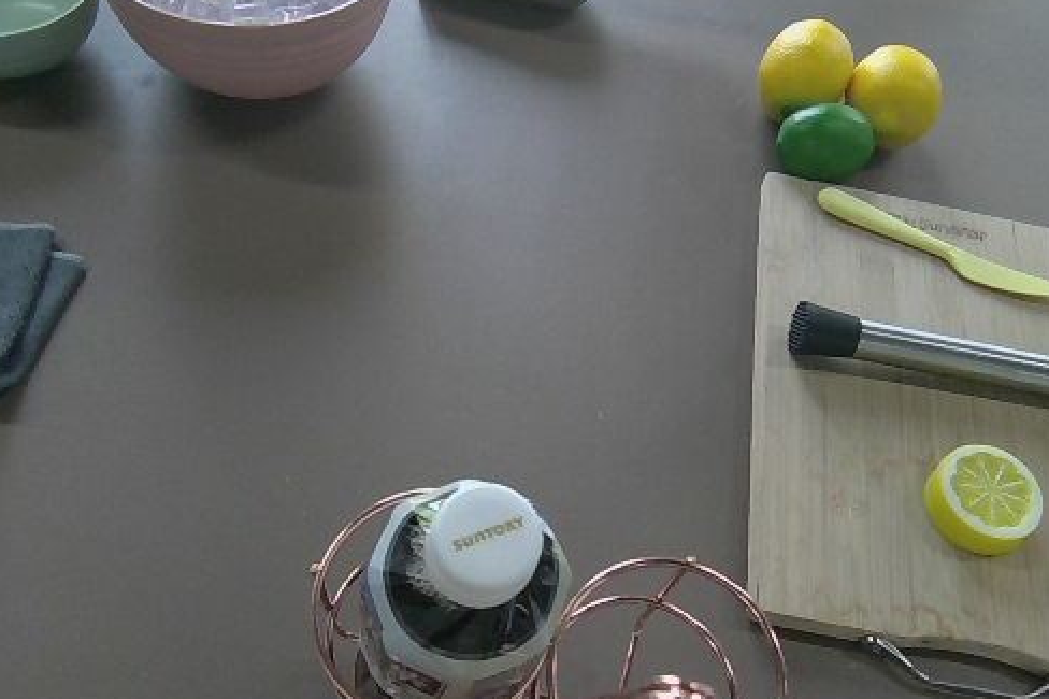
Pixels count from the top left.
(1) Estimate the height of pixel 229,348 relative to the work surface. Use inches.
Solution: Its height is 0.0 in.
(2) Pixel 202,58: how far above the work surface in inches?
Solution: It's 2.4 in up.
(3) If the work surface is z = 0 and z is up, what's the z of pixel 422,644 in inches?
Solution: Its height is 5.9 in.
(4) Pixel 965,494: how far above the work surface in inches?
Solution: It's 1.4 in up.
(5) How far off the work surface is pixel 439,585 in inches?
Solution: Its height is 6.8 in.
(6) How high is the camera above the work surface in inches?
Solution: It's 18.7 in up.
